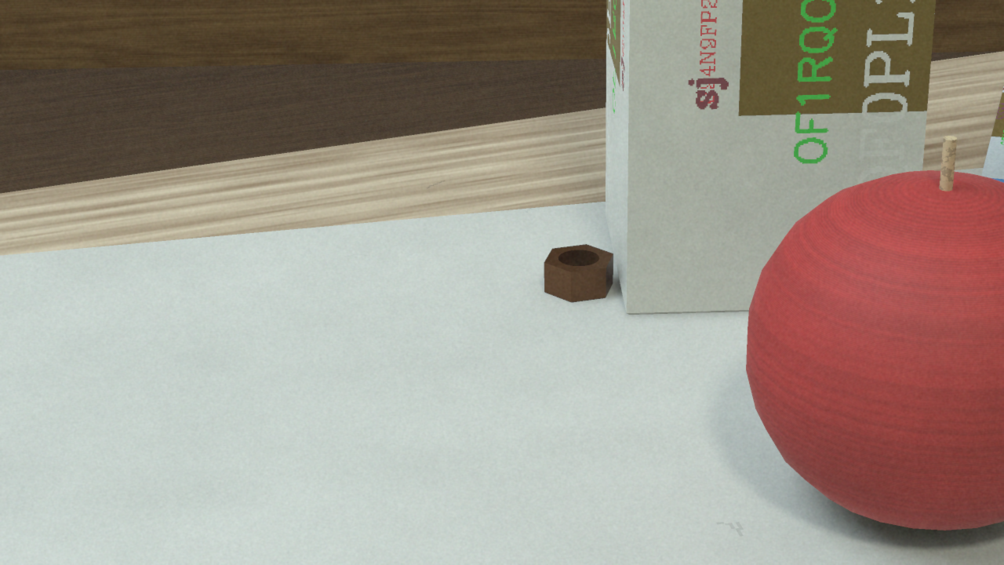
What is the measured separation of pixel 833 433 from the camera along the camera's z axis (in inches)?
13.68

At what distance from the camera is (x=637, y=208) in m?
0.455

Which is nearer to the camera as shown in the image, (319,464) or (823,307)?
(823,307)

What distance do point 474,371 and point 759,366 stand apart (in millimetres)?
96

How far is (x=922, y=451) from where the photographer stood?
340mm

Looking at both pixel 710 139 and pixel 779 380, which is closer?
pixel 779 380

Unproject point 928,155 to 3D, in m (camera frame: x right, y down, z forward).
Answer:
(0.129, -0.038, 0.569)

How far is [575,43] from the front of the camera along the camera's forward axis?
126.03 inches

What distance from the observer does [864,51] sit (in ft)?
1.444

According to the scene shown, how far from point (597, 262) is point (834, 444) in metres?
0.137

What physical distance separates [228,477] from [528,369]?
0.080m

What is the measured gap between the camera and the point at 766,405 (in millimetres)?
363

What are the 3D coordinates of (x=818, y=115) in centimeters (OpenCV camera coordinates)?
(7.5, -4.0, 44.6)

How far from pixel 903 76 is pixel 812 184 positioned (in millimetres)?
33

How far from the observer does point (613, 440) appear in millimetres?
408

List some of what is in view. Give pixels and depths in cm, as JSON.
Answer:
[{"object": "nut", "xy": [578, 273], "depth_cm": 47.1}]

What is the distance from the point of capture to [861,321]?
1.119 feet
